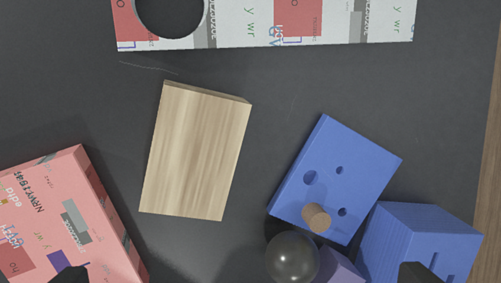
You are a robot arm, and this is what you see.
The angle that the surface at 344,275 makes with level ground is 0 deg.
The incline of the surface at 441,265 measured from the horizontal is 0 deg.
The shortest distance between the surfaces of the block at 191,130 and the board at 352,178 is 4.2 centimetres.
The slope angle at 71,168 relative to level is 0 deg.
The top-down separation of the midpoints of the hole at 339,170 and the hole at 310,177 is 2.5 centimetres.
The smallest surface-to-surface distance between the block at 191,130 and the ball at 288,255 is 5.0 centimetres.
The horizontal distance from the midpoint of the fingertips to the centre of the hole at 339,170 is 10.9 centimetres.
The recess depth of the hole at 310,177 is 0.6 centimetres.
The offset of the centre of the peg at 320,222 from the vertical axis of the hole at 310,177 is 3.0 centimetres.
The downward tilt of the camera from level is 69 deg.
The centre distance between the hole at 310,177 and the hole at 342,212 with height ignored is 4.5 centimetres.
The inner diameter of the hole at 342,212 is 0.8 centimetres.
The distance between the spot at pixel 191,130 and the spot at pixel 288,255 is 11.6 centimetres.
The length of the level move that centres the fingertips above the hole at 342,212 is 12.9 centimetres.
